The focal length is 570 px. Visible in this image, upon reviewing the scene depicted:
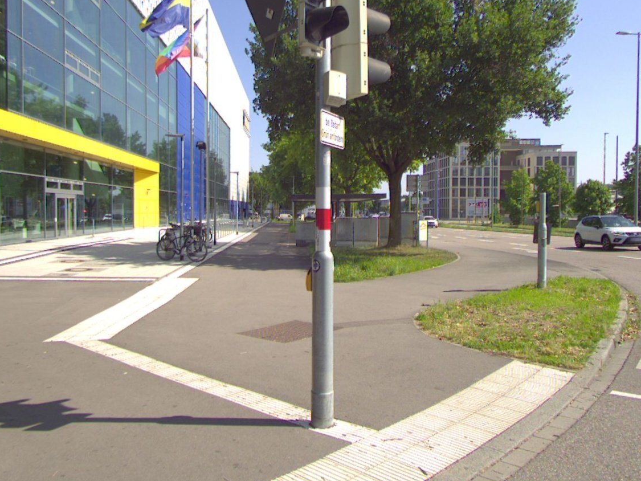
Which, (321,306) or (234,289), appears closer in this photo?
(321,306)

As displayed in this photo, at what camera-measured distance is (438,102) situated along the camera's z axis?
19332 millimetres

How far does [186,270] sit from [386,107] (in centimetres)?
778

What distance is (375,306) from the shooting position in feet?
31.5

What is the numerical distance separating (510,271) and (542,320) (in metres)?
6.74

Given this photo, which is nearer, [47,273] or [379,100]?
[47,273]

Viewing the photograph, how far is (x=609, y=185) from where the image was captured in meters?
80.5

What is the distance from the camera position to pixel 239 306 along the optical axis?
9.47 meters

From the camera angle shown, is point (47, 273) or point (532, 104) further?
point (532, 104)

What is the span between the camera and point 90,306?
981 centimetres

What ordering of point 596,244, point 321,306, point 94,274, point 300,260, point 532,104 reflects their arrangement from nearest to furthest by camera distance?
point 321,306
point 94,274
point 300,260
point 532,104
point 596,244

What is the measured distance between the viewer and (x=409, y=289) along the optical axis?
40.1 ft

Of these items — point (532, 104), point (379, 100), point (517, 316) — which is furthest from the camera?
point (532, 104)

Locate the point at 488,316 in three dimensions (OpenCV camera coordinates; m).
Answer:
(2.39, 1.05, 8.52)

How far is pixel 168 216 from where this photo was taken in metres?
44.9

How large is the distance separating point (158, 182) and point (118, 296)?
35812 mm

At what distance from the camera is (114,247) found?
22.7 m

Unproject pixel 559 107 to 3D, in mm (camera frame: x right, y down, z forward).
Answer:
(8243, -4462, 20572)

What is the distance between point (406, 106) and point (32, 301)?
1241 cm

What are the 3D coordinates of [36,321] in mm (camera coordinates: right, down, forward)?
(-4462, 1230, 8524)

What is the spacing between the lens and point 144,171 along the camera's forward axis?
4286cm

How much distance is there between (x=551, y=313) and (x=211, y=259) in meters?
12.9

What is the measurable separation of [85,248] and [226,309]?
15.2 metres
